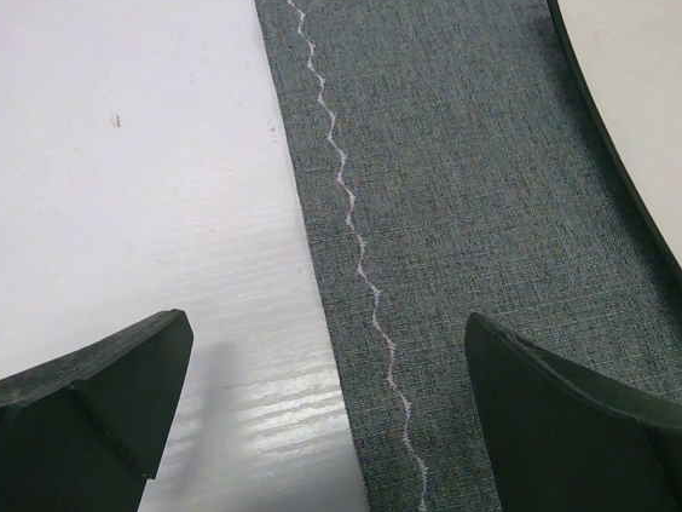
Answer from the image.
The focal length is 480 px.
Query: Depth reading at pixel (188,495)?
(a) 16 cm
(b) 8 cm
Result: (a) 16 cm
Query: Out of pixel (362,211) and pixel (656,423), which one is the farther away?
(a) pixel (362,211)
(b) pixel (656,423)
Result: (a) pixel (362,211)
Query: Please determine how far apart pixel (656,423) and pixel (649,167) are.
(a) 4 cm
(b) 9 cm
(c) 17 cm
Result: (c) 17 cm
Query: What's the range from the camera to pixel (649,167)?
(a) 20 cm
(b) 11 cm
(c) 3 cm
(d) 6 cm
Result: (a) 20 cm
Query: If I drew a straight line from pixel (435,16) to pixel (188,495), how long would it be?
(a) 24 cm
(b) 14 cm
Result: (a) 24 cm
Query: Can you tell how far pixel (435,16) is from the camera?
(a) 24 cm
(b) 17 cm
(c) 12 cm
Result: (a) 24 cm
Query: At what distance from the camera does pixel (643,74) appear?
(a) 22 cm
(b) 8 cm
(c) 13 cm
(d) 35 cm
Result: (a) 22 cm
